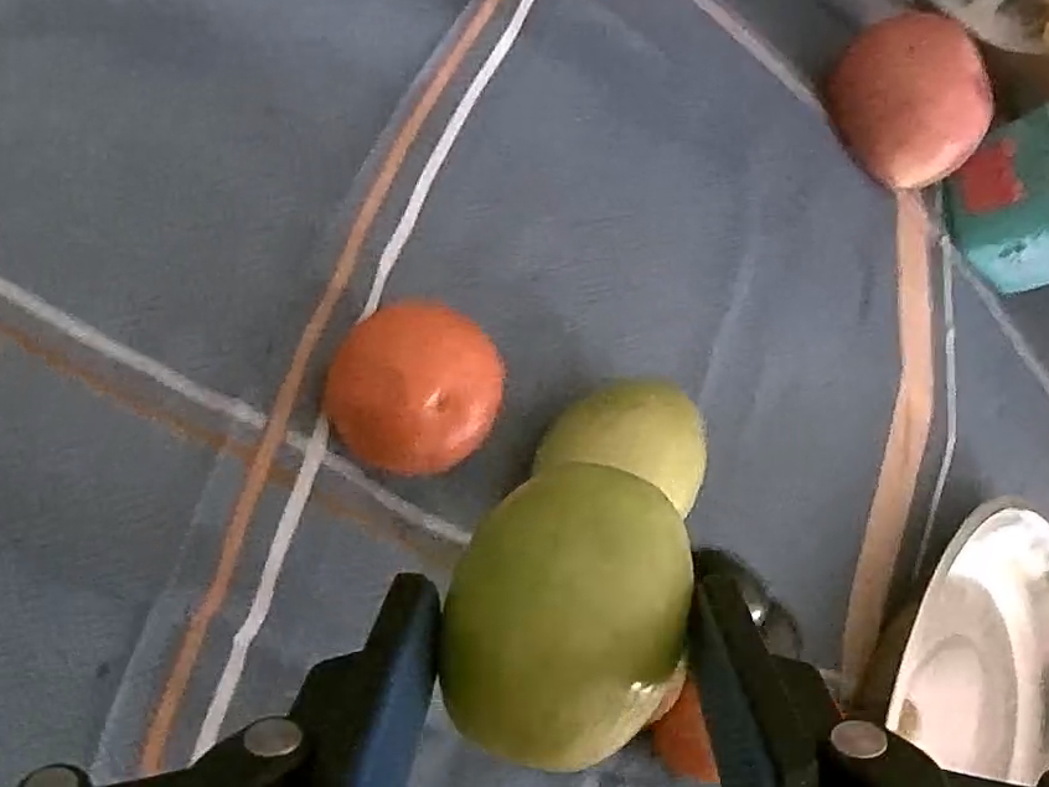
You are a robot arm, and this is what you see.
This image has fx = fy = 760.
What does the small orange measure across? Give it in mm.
36

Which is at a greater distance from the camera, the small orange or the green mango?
small orange

